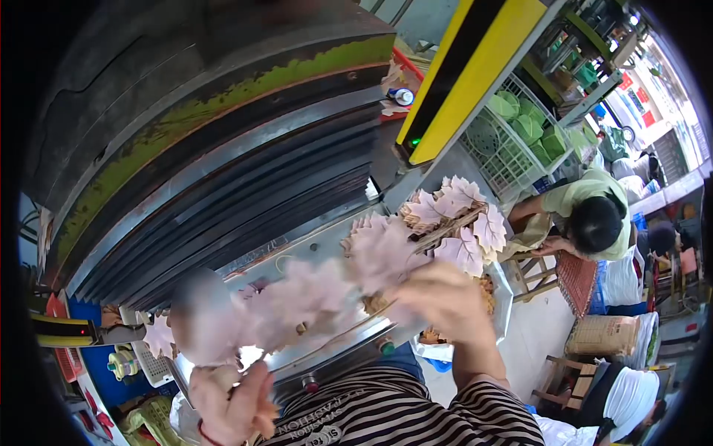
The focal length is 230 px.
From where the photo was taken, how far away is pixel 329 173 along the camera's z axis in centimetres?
26.5

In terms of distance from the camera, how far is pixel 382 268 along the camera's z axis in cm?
24.7

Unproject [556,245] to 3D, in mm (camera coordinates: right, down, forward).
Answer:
(728, 67, 667)

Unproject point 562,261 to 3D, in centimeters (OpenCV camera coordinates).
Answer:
(76.2, 13.1, 65.6)

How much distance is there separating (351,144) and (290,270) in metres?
0.150

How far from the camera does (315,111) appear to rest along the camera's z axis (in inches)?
6.69

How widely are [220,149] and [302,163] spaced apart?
90mm

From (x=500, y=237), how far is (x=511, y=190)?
1.265 ft

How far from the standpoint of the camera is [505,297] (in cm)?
73.0

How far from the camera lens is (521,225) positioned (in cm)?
85.0

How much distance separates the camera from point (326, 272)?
24.0cm

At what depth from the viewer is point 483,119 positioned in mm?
588

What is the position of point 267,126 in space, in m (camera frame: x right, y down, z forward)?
(-0.081, -0.081, 0.156)

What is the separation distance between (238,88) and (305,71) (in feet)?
0.157

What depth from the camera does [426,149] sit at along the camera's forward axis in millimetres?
178

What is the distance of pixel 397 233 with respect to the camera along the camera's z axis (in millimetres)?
261
